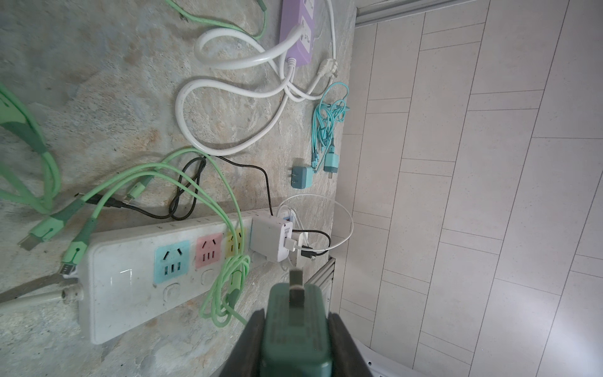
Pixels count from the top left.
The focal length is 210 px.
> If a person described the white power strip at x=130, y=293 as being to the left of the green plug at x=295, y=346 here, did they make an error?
no
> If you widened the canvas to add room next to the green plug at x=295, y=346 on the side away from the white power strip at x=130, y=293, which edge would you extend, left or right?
right
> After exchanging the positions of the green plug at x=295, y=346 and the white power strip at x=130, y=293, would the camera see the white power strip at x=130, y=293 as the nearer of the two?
yes
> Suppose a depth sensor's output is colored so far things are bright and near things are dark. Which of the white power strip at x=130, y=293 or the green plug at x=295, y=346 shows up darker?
the green plug
